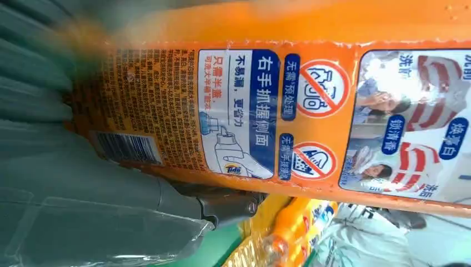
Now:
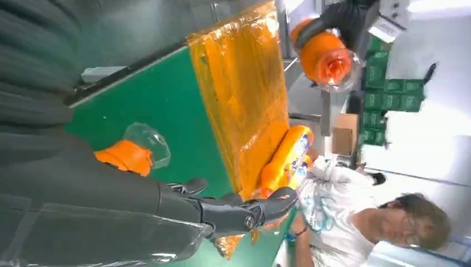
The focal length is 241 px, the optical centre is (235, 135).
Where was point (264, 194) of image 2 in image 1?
[275, 244]
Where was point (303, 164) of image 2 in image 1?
[328, 210]
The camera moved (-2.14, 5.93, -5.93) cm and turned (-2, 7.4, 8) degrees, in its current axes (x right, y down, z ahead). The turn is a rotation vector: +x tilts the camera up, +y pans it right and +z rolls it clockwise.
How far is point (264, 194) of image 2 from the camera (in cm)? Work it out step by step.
In image 1: (275, 244)
Lens distortion: small
With the camera's turn undone = (275, 244) rotated by (2, -7.4, -8) degrees = (257, 228)
Disparity in y = 228 - 194 = 34 px
Pixels from centre = 228 - 135 = 93 px
Depth = (focal length * move down - pixels from centre * move ahead) / disparity = (241 * 5.93 - 93 * (-5.93)) / 34 = (1429.13 - (-551.49)) / 34 = 1980.62 / 34 = 58.3 cm
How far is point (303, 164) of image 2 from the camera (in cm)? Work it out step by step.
In image 1: (328, 210)
Lens distortion: small
With the camera's turn undone = (328, 210) rotated by (2, -7.4, -8) degrees = (302, 187)
Disparity in y = 187 - 164 = 23 px
Pixels from centre = 187 - 135 = 52 px
Depth = (focal length * move down - pixels from centre * move ahead) / disparity = (241 * 5.93 - 52 * (-5.93)) / 23 = (1429.13 - (-308.36)) / 23 = 1737.49 / 23 = 75.5 cm
